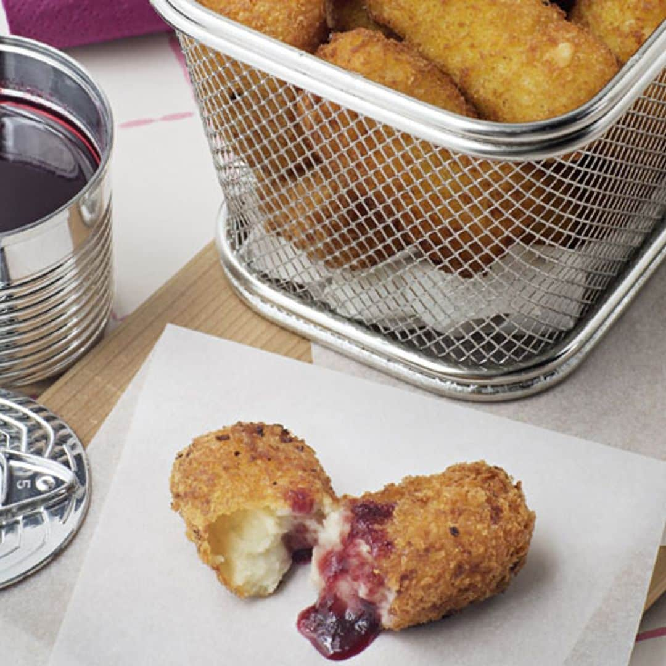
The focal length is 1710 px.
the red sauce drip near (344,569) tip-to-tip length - 1.3 inches.
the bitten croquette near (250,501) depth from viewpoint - 13.4 inches.
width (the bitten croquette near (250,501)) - 1.3 inches.
